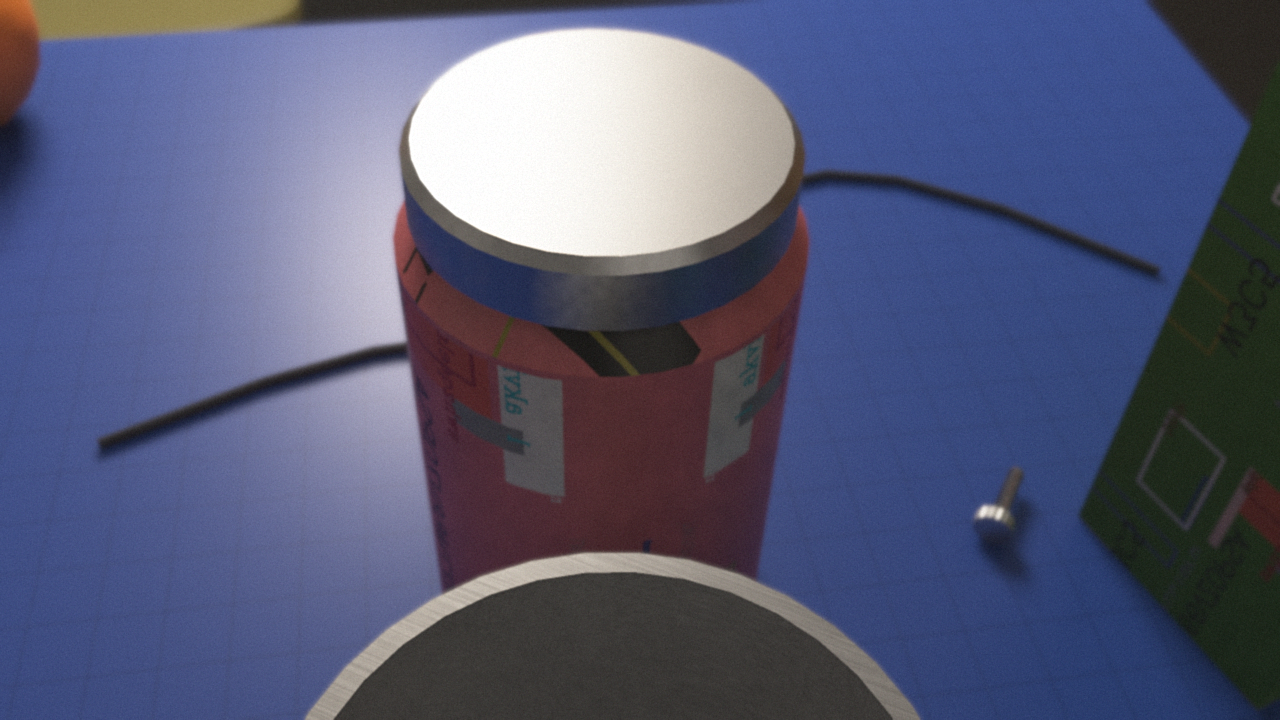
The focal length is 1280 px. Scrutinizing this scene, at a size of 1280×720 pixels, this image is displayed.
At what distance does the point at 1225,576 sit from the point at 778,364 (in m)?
0.122

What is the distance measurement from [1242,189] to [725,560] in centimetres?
11.8

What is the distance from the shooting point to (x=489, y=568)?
0.239 metres

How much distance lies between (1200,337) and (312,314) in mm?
225

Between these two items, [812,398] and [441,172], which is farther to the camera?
[812,398]

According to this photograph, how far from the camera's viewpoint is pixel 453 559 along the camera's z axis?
25.0cm

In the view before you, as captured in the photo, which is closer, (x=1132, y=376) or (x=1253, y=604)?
(x=1253, y=604)

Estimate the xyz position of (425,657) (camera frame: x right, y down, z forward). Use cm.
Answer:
(-2.6, 3.7, 15.8)

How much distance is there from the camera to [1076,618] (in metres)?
0.290

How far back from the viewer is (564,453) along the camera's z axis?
20.7 cm

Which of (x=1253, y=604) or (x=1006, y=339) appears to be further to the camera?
(x=1006, y=339)

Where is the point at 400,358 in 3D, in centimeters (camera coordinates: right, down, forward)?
(-6.4, 0.0, 34.1)

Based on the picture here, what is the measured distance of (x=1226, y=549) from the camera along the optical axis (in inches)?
10.51

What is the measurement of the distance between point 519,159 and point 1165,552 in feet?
0.582

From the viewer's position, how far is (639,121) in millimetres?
206

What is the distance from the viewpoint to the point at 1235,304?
0.244m

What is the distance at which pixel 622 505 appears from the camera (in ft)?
0.708
